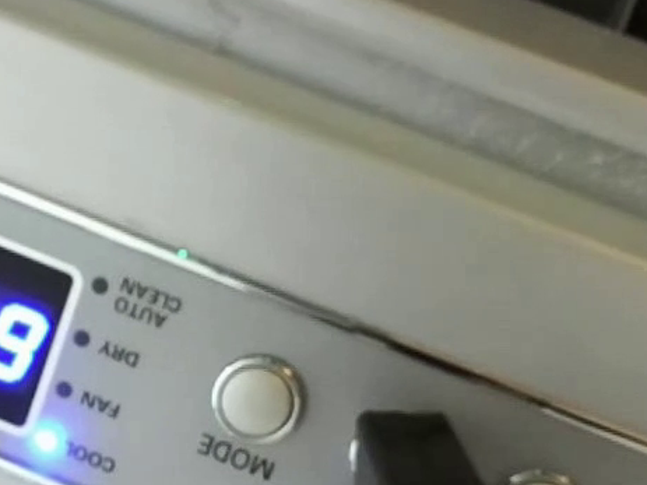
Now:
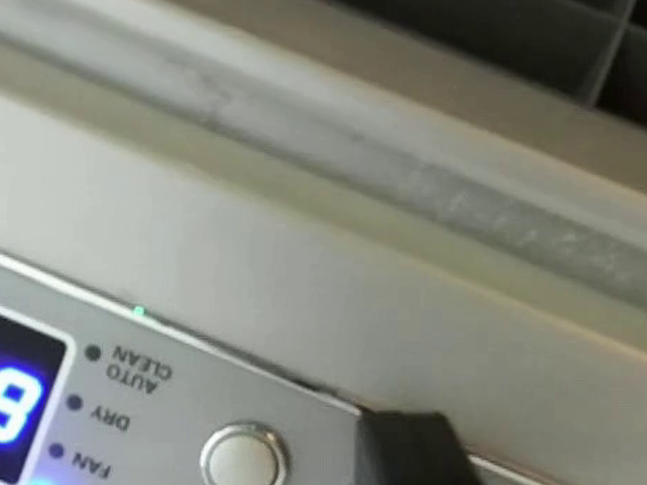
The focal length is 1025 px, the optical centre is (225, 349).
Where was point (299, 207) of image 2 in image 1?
[313, 128]
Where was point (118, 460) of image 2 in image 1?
[127, 398]
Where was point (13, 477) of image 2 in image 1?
[20, 418]
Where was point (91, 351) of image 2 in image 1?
[98, 284]
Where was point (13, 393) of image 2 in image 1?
[19, 330]
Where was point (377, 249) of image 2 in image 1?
[396, 170]
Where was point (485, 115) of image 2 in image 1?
[508, 31]
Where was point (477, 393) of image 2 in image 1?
[506, 326]
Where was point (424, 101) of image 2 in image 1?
[443, 17]
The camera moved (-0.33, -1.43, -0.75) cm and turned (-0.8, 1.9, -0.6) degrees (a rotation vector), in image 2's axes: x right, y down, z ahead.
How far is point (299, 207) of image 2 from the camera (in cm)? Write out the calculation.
In image 1: (313, 128)
Lens distortion: small
With the camera's turn undone = (313, 128) rotated by (0.8, -1.9, 0.6) degrees = (281, 114)
Disparity in y = 114 − 207 = -93 px
Pixels from centre = 114 − 349 = -235 px
Depth = (focal length × move down − pixels from centre × move ahead) / disparity = (1025 × (-1.43) − (-235) × (-0.75)) / (-93) = (-1465.75 − 176.25) / (-93) = -1642 / (-93) = 17.7 cm
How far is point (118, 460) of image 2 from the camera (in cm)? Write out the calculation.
In image 1: (127, 398)
Lens distortion: small
With the camera's turn undone = (127, 398) rotated by (0.8, -1.9, 0.6) degrees = (92, 383)
Disparity in y = 383 − 460 = -77 px
Pixels from centre = 383 − 349 = 34 px
Depth = (focal length × move down − pixels from centre × move ahead) / disparity = (1025 × (-1.43) − 34 × (-0.75)) / (-77) = (-1465.75 − (-25.5)) / (-77) = -1440.25 / (-77) = 18.7 cm
